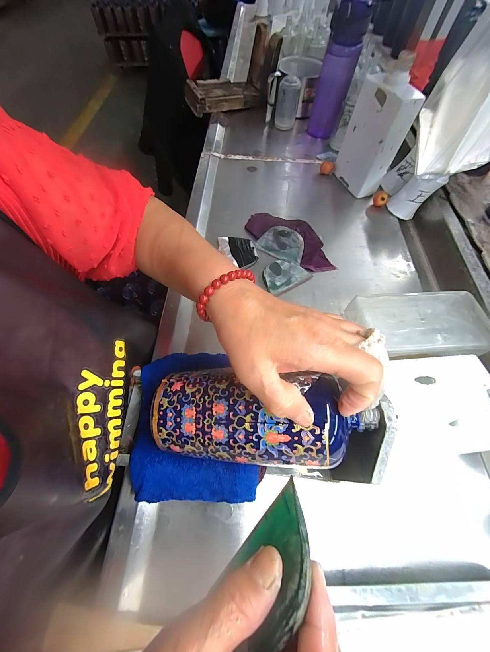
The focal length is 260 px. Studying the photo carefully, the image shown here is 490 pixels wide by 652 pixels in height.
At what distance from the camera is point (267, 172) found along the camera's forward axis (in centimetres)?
59.2

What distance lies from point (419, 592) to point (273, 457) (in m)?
0.195

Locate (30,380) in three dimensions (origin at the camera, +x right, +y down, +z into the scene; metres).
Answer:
(-0.151, 0.038, 0.174)

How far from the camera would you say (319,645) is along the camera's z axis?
12.0 cm

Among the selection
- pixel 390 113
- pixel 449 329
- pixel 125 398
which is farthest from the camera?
pixel 390 113

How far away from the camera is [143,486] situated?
0.254 meters

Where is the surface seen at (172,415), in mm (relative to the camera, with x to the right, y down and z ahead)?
(-64, 77, 224)

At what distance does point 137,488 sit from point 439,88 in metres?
0.552

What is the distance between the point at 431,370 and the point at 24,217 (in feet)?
1.446

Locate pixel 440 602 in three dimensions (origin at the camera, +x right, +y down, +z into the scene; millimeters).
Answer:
(169, 242, 247)

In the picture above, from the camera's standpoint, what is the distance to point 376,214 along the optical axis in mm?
547

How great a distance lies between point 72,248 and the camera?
229 millimetres

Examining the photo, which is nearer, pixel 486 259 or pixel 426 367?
pixel 426 367

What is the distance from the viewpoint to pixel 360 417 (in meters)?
0.223

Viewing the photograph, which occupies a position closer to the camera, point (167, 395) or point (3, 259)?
point (3, 259)

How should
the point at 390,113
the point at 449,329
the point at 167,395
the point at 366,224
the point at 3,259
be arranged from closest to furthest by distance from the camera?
the point at 3,259
the point at 167,395
the point at 449,329
the point at 390,113
the point at 366,224

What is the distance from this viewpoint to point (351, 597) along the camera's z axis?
247 millimetres

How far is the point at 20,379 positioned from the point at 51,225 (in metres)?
0.123

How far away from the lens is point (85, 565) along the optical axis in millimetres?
242

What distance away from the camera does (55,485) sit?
0.159 metres

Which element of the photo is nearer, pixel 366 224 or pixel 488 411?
pixel 488 411

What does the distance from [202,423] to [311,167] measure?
2.083 ft

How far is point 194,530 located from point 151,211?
0.347 metres
